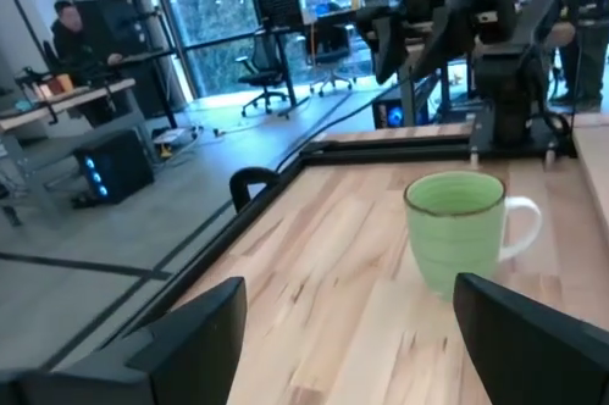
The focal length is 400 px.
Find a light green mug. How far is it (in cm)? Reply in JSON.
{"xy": [452, 238], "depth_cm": 32.9}
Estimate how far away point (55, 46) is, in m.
3.318
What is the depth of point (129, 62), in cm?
363.3
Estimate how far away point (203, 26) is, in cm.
469.1
